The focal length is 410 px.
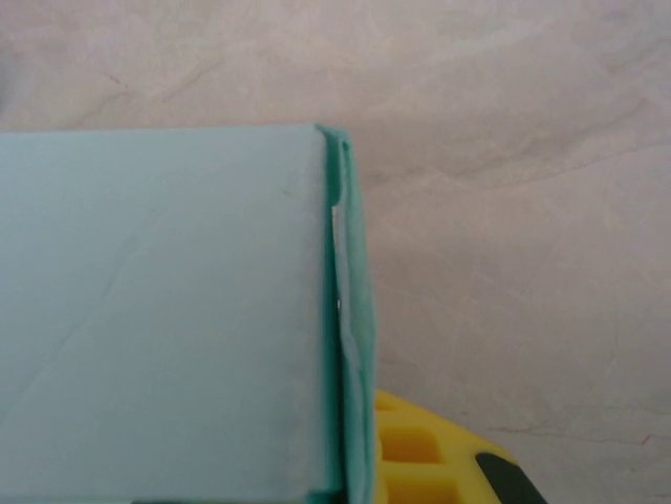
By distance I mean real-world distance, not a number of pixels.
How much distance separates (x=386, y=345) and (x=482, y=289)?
44 mm

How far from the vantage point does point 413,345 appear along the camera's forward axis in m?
0.160

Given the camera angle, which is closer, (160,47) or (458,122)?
(458,122)

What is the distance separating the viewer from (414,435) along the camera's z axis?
7.0 cm

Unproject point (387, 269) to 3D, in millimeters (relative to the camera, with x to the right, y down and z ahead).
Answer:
(24, 7, 173)

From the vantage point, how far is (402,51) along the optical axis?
0.216 m

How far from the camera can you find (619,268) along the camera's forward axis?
15.6 centimetres

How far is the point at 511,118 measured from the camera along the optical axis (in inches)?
7.43

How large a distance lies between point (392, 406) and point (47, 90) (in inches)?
11.55

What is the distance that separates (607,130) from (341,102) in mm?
122

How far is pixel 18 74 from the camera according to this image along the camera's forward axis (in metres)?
0.270

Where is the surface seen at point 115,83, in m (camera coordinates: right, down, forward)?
(-0.131, -0.103, 0.249)

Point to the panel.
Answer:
(158, 316)

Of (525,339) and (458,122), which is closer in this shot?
(525,339)

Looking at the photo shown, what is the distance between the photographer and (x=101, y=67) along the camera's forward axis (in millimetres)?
257

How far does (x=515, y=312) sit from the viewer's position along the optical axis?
0.515 feet

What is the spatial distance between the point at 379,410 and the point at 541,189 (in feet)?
0.447

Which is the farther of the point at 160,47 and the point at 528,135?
the point at 160,47
